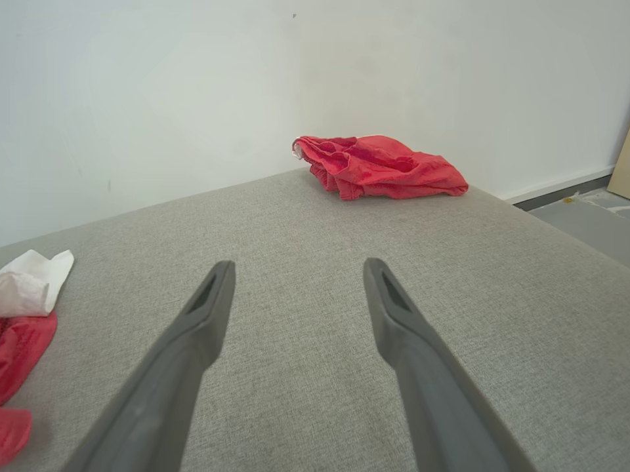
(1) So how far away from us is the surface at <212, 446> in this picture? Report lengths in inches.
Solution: About 6.3 inches.
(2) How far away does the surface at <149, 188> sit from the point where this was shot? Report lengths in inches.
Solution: About 23.1 inches.
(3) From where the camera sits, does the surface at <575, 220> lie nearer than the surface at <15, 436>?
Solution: No.
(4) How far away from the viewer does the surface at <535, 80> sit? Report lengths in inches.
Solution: About 28.3 inches.
